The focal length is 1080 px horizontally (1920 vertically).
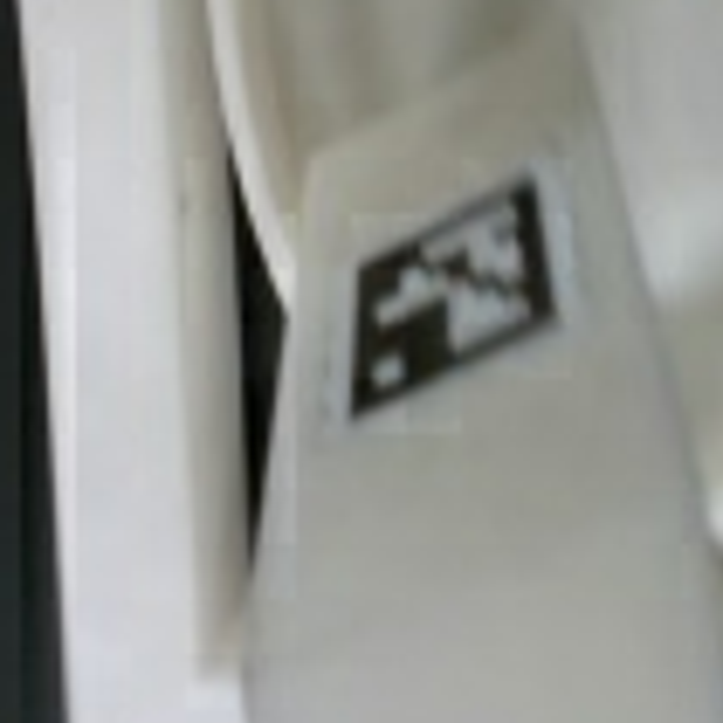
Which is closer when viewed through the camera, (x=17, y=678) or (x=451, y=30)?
(x=451, y=30)

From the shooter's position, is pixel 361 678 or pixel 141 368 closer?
pixel 361 678

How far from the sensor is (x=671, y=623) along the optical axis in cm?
7.7

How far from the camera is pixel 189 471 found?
15.5cm

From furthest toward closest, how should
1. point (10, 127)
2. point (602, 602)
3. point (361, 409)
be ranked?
point (10, 127) > point (361, 409) > point (602, 602)

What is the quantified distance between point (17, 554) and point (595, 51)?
109 mm

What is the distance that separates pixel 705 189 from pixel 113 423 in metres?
0.09

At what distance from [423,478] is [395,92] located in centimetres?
7.4

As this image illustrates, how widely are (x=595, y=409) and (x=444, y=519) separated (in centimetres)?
1.3

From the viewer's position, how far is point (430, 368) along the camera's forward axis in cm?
10.0

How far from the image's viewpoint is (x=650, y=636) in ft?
0.25

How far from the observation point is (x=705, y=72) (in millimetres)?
155

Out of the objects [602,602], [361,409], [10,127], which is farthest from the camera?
[10,127]

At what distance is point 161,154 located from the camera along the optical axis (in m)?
0.15

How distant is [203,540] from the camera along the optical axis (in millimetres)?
156

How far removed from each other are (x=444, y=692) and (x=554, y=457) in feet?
0.04

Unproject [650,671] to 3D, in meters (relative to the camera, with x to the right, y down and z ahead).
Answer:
(0.020, 0.012, 0.077)

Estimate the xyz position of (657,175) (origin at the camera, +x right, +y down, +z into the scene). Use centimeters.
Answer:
(4.3, -1.5, 15.7)

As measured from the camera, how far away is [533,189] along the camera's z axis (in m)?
0.11

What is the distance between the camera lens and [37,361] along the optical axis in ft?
0.61

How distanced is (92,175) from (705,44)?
88 millimetres

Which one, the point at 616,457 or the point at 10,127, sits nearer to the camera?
the point at 616,457

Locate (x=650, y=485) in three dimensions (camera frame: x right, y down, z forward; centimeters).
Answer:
(2.1, 0.5, 7.8)
